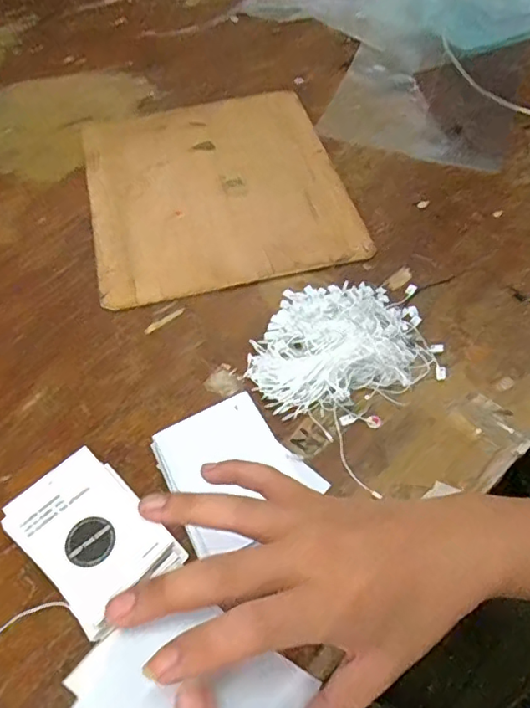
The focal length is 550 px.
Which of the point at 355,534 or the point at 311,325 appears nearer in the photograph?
the point at 355,534

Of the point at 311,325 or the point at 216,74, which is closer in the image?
the point at 311,325

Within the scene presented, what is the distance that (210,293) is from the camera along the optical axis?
48.1cm

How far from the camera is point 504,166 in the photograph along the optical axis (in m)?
0.569

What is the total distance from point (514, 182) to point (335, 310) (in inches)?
9.91

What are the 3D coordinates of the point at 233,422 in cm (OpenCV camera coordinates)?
(-2.2, 4.8, 39.4)

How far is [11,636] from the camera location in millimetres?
329

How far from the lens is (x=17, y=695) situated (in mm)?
308

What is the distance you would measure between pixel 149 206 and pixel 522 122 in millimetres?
420

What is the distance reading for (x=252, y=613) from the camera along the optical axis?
0.718 feet

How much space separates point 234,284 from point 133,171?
19.2 centimetres

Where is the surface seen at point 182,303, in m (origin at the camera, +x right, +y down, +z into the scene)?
(-0.071, -0.043, 0.475)

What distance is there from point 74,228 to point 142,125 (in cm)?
17.4

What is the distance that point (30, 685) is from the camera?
0.311m

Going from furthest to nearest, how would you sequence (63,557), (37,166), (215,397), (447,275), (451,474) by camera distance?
(37,166) > (447,275) > (215,397) > (451,474) > (63,557)

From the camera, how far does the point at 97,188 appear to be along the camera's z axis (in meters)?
0.559

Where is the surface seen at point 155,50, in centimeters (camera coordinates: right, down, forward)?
(-14.5, -40.2, 73.6)

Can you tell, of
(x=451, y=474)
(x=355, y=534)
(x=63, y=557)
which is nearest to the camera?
(x=355, y=534)

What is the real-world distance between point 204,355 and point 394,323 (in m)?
0.155

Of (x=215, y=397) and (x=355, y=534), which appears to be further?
(x=215, y=397)

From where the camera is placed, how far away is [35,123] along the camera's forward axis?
2.119 ft

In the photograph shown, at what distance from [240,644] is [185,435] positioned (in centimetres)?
19.4

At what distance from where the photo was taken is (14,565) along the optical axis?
353 mm
